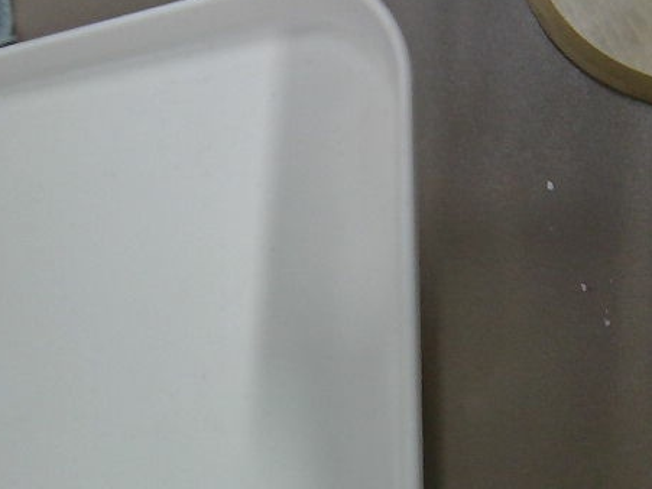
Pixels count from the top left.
point (590, 421) z distance from camera (centimeters): 23.8
point (577, 470) range from camera (centimeters): 23.8
point (642, 371) z distance from camera (centimeters): 23.5
point (448, 261) depth from viewpoint (centimeters): 26.1
